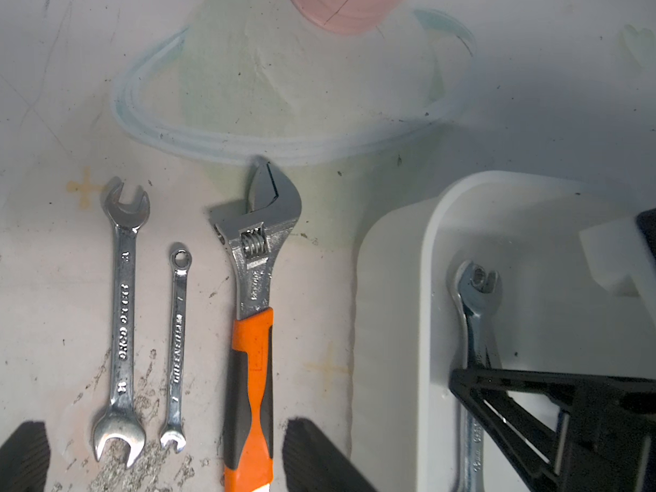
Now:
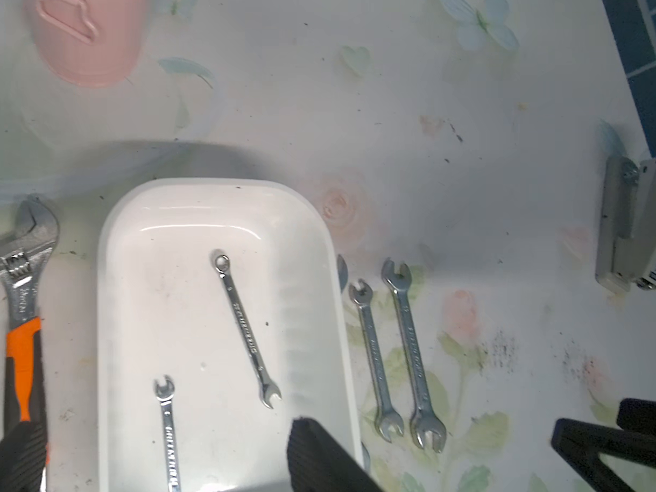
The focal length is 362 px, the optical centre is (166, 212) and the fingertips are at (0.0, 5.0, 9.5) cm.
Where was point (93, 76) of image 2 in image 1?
[350, 19]
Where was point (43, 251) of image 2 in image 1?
[284, 230]
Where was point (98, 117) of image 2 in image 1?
[341, 72]
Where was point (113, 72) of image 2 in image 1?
[372, 17]
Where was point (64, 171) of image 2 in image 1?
[299, 135]
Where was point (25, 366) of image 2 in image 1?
[258, 365]
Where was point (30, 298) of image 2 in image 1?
[265, 284]
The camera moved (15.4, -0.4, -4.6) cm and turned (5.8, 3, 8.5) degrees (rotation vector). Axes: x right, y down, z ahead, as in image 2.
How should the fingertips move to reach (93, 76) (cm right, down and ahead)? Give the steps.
Same point in image 1: (350, 19)
Lens distortion: small
Without the rotation = (350, 19) rotated by (-5.8, -3, -8.5) degrees = (293, 46)
Parallax in x = 293 - 93 = 200 px
Pixels from centre = 293 - 166 = 127 px
Depth = (focal length * move right - pixels from centre * move ahead) / parallax = (362 * 15.4 - 127 * (-4.6)) / 200 = (5574.8 - (-584.2)) / 200 = 6159 / 200 = 30.8 cm
Right of the camera ≈ -6.2 cm
Down from the camera ≈ -10.9 cm
From the fingertips = (right, down, depth) - fingertips = (-6.2, -10.9, 30.8) - (0.0, 5.0, 9.5) = (-6.2, -15.9, 21.3) cm
Between the fingers? no
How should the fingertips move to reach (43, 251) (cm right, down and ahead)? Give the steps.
Same point in image 1: (284, 230)
Lens distortion: small
Without the rotation = (284, 230) rotated by (-5.8, -3, -8.5) degrees = (268, 250)
Parallax in x = 268 - 43 = 225 px
Pixels from centre = 268 - 166 = 102 px
Depth = (focal length * move right - pixels from centre * move ahead) / parallax = (362 * 15.4 - 102 * (-4.6)) / 225 = (5574.8 - (-469.2)) / 225 = 6044 / 225 = 26.9 cm
Right of the camera ≈ -9.1 cm
Down from the camera ≈ 2.6 cm
From the fingertips = (right, down, depth) - fingertips = (-9.1, 2.6, 26.9) - (0.0, 5.0, 9.5) = (-9.1, -2.4, 17.4) cm
Between the fingers? no
